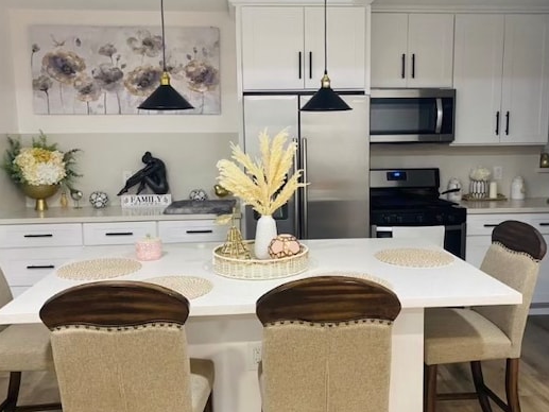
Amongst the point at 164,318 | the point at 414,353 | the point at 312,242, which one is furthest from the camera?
the point at 312,242

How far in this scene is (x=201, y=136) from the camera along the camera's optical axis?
13.5ft

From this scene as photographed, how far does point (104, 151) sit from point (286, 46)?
5.60ft

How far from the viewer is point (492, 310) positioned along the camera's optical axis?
2266 mm

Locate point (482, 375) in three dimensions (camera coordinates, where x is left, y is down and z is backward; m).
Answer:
(-1.11, 0.90, -2.65)

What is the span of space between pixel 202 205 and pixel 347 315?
2.47 metres

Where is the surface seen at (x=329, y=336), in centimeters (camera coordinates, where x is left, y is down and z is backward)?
(-16, 38, -148)

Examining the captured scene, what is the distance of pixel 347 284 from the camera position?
143 centimetres

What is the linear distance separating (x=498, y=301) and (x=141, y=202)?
2.95 metres

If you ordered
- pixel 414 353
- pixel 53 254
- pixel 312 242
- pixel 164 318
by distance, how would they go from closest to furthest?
pixel 164 318 → pixel 414 353 → pixel 312 242 → pixel 53 254

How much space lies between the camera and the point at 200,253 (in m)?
2.49

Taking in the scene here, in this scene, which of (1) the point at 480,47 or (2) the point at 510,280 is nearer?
(2) the point at 510,280

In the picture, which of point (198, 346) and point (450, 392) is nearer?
point (198, 346)

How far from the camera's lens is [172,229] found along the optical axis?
359cm

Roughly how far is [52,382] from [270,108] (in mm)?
2142

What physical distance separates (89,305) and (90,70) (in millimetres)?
3025

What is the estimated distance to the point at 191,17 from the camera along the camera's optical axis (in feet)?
13.0

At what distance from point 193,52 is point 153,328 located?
9.83 ft

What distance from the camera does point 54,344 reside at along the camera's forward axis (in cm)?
147

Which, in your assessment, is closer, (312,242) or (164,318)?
(164,318)

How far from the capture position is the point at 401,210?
11.9ft

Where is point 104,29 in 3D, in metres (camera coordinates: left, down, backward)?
(1.32, -1.38, -3.94)

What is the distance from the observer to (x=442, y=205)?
372 centimetres
